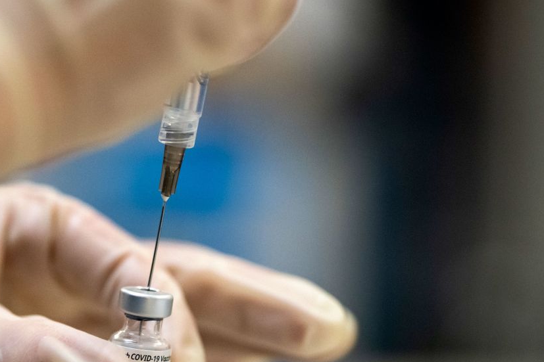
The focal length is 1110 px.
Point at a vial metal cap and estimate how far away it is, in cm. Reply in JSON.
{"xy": [145, 302], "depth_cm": 27.0}
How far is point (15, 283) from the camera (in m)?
0.340
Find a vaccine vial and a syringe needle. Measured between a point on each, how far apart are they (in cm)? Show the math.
Vaccine vial: at (146, 347), depth ≈ 26.8 cm
Syringe needle: at (156, 243), depth ≈ 28.8 cm
Gap across the image ≈ 2.4 cm
Depth gap = 28.8 - 26.8 = 2.0 cm
Total distance = sqrt(gap across the image^2 + depth gap^2) = sqrt(2.4^2 + 2.0^2) = 3.1 cm
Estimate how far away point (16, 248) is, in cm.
34.0
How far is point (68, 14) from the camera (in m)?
0.234
